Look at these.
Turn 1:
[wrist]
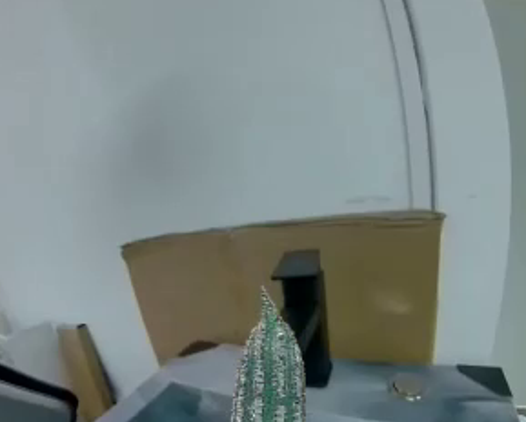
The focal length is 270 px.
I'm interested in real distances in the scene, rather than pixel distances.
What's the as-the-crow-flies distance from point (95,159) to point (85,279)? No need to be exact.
~344 mm
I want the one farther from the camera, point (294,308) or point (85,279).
Point (85,279)
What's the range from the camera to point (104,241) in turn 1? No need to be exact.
~643 mm
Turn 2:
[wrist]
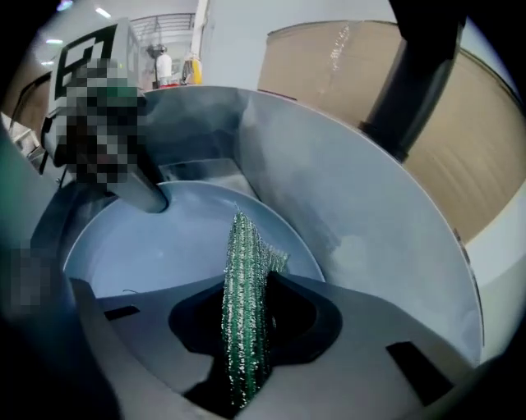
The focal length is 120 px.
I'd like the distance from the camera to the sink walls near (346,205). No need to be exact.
~73 mm
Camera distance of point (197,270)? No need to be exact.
~113 mm
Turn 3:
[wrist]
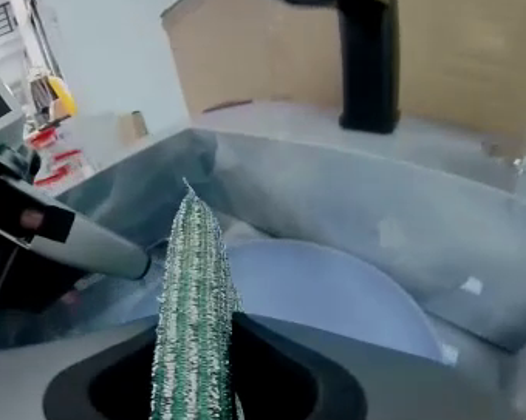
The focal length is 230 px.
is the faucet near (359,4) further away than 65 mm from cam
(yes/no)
Yes
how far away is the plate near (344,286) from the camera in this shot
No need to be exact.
~217 mm
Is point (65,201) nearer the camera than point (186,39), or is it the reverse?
Point (65,201)
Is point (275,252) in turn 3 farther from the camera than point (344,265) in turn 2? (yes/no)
Yes
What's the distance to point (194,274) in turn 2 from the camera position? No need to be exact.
~110 mm
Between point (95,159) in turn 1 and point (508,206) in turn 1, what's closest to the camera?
Point (508,206) in turn 1
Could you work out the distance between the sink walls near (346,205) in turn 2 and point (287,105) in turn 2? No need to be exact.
~96 mm
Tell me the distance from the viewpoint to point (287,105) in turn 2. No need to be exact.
~89 mm
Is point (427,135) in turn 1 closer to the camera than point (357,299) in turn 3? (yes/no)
No
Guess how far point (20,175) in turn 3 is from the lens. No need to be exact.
~90 mm
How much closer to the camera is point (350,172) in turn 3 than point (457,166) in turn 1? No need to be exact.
128 mm
